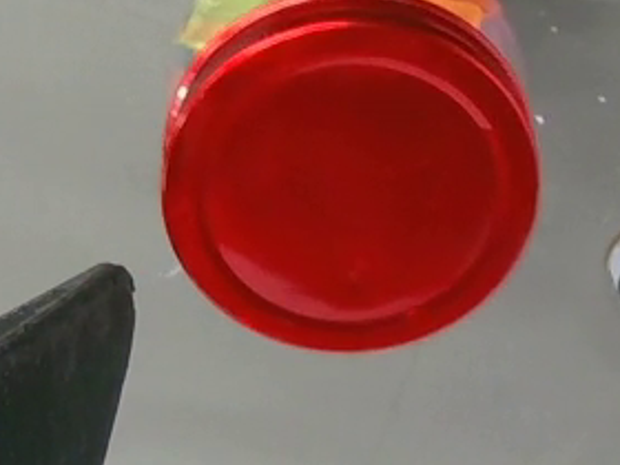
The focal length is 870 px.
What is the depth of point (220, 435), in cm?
33.4
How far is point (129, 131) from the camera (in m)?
0.275
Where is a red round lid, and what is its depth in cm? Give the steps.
Pixel: (353, 153)
Endpoints: (164, 169), (536, 169)
Apparent span = 536 − 164 = 372 px
Real span ≈ 6.2 cm
Depth = focal length × real span ÷ apparent span = 870 × 6.2 ÷ 372 = 14.5 cm
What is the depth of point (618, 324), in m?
0.319
